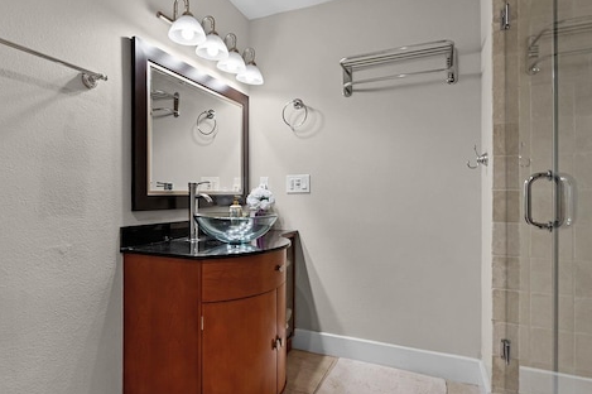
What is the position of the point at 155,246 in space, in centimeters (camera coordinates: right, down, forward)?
(-64, 23, 146)

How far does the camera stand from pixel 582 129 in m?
1.44

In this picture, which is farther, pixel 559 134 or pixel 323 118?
pixel 323 118

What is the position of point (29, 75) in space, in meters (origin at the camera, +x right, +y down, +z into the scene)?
(-0.89, -0.40, 1.05)

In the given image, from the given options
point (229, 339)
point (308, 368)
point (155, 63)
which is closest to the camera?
point (229, 339)

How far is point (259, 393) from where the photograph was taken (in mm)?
1393

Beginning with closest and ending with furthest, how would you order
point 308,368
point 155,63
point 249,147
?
1. point 155,63
2. point 308,368
3. point 249,147

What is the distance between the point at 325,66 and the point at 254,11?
2.15 feet

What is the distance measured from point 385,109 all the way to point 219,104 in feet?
3.36

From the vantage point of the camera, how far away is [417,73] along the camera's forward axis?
2.02m

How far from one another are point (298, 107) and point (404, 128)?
2.26 feet

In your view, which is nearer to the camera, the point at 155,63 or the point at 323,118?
the point at 155,63

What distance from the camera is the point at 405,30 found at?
81.7 inches

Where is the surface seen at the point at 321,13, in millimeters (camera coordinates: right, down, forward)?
(154, -1207, 2253)

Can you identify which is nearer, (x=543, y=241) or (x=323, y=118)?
(x=543, y=241)

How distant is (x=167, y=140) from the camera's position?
5.42 ft

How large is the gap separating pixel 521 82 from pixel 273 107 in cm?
139

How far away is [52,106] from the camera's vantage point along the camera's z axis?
44.0 inches

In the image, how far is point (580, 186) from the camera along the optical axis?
143 cm

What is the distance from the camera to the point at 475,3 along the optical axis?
196 centimetres

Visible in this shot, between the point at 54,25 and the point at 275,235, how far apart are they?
1439mm

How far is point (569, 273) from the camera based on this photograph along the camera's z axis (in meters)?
1.46

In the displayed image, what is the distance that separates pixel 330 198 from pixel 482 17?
4.18ft
